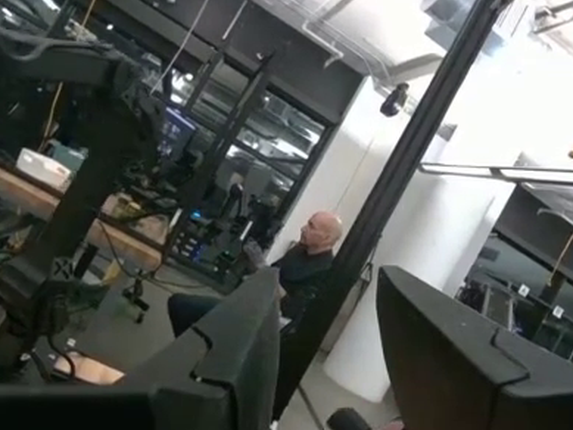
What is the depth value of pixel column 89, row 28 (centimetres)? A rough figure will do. 441 centimetres.
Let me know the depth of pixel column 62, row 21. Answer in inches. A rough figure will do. 171 inches.
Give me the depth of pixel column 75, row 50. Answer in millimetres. 500 millimetres.
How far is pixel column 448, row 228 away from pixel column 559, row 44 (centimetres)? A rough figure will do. 184 centimetres.
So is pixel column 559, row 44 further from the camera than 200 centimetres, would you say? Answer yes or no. Yes.
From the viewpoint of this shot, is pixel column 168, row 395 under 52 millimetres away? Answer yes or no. Yes.
